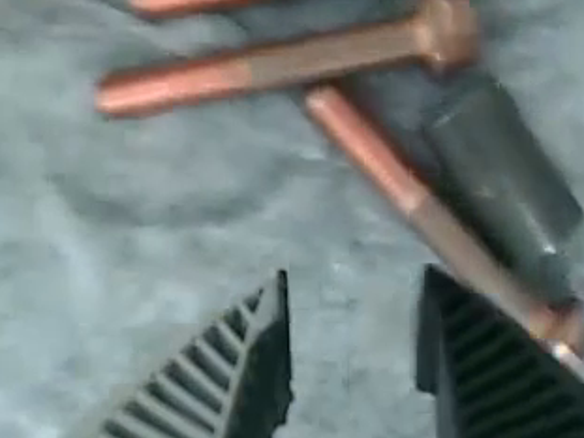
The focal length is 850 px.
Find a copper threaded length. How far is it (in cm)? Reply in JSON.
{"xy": [440, 34], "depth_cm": 15.6}
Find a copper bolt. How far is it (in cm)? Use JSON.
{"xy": [564, 333], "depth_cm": 16.5}
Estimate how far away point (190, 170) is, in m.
0.17
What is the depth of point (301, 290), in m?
0.17
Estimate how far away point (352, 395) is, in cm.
17.5
